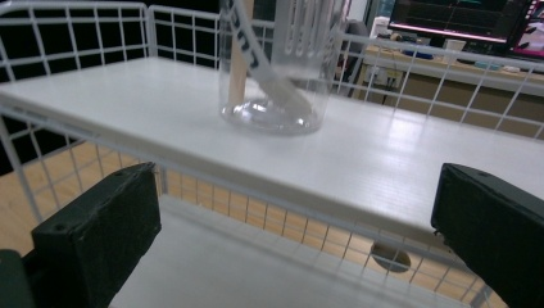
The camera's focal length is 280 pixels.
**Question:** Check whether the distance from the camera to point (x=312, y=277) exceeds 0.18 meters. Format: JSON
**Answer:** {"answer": true}

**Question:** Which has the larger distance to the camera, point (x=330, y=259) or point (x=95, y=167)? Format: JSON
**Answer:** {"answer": "point (x=95, y=167)"}

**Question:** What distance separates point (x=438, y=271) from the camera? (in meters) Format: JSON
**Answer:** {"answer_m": 0.334}

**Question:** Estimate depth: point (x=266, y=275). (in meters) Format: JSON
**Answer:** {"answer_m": 0.294}

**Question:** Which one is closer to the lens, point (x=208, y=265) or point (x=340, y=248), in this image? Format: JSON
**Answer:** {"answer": "point (x=208, y=265)"}

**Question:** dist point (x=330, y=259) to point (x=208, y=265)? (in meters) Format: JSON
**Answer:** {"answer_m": 0.136}

